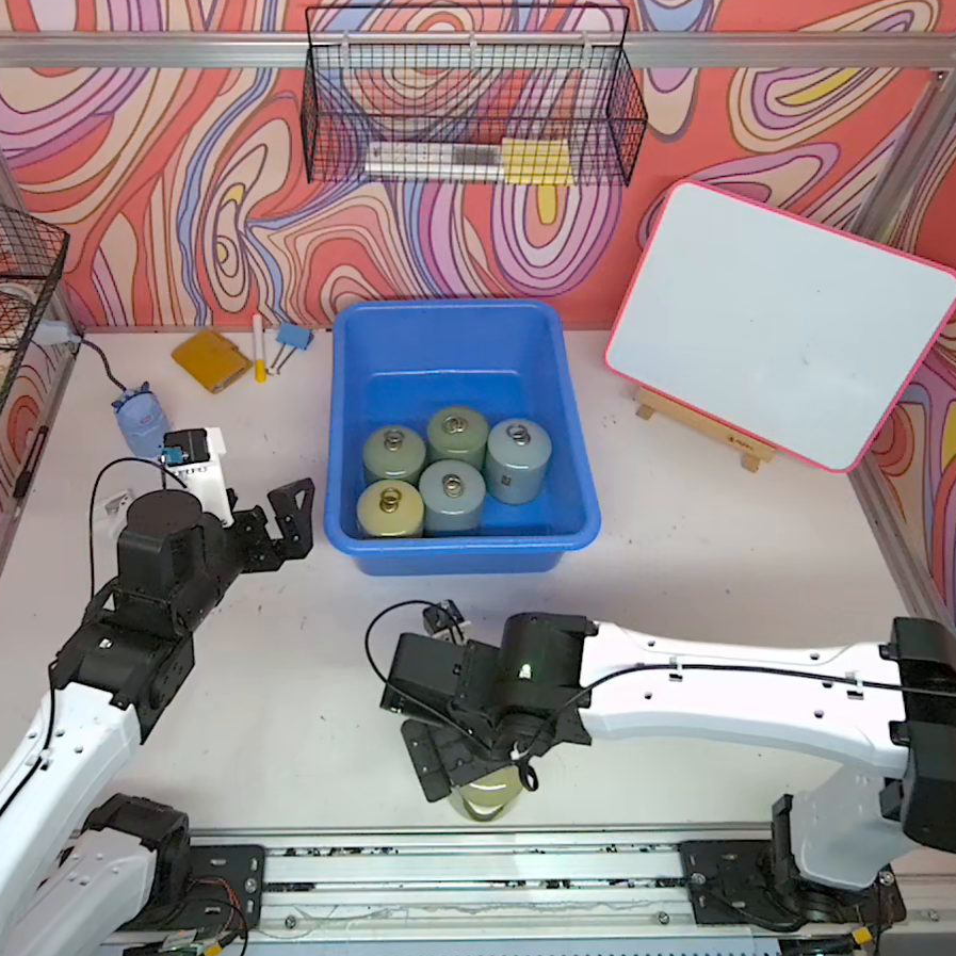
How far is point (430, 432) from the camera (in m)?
0.997
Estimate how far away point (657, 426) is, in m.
1.106
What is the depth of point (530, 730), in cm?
50.2
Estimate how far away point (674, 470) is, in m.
1.053
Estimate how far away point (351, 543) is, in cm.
84.9
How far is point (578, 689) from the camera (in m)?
0.495
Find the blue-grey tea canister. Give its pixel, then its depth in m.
(452, 492), 0.927 m
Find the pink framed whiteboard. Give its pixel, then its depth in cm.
(806, 356), 97.0 cm
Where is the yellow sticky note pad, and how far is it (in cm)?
(214, 362), 117.5 cm
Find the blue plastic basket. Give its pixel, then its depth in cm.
(392, 363), 114.8 cm
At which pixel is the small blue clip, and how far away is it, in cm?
(291, 336), 121.4 cm
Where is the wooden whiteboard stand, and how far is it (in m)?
(649, 404), 1.080 m
